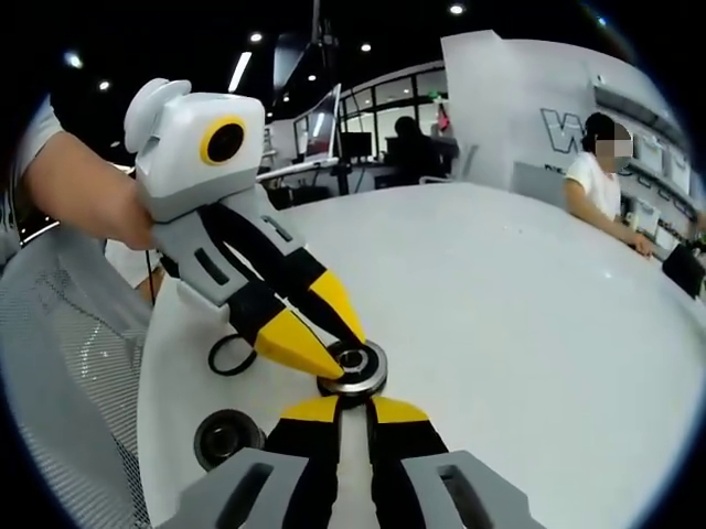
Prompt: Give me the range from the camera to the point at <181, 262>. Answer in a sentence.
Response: From the viewpoint of this photo, the point at <181, 262> is 9.1 centimetres away.

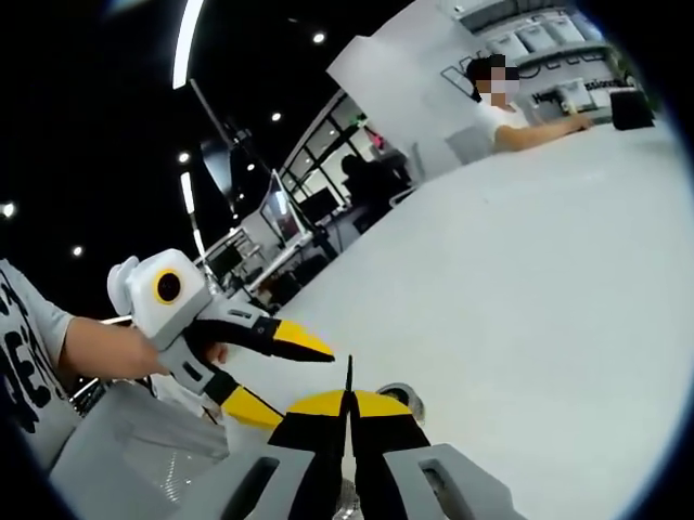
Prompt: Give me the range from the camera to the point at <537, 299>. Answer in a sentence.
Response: From the viewpoint of this photo, the point at <537, 299> is 14.7 centimetres away.

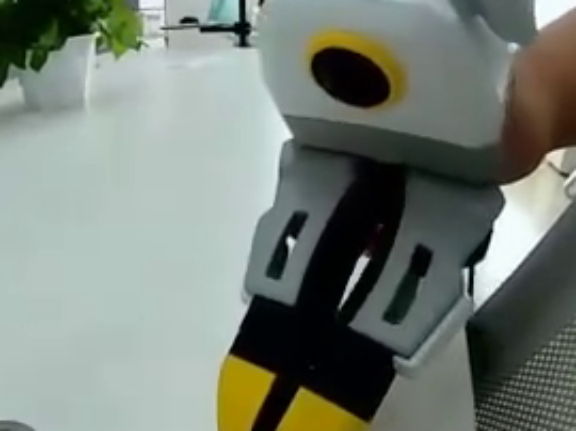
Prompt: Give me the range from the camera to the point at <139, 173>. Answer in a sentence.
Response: From the viewpoint of this photo, the point at <139, 173> is 40.3 centimetres away.

